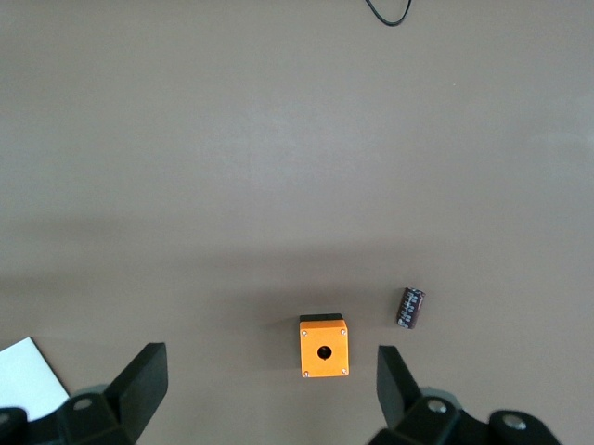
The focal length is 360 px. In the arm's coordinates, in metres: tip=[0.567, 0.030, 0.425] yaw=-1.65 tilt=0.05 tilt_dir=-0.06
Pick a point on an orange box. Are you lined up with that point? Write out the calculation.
Orange box: at (322, 333)
Going straight down, the gripper lands at: (290, 243)
Error right in the image ≈ 0.047 m
Error up in the image ≈ -0.132 m
Image right, in the arm's axes = (cos(yaw), sin(yaw)) = (cos(-1.65), sin(-1.65)) = (-0.079, -0.997)
Image up, in the arm's axes = (-sin(yaw), cos(yaw)) = (0.997, -0.079)
Move = error right · image right + error up · image up = 0.047 · (-0.079, -0.997) + (-0.132) · (0.997, -0.079) = (-0.135, -0.036) m
Goal = tip + move = (0.567, 0.030) + (-0.135, -0.036) = (0.432, -0.006) m
Distance to move = √((-0.135)² + (-0.036)²) = 0.140 m
Lined up (within 0.02 m)? 0.140 ≥ 0.02, so no
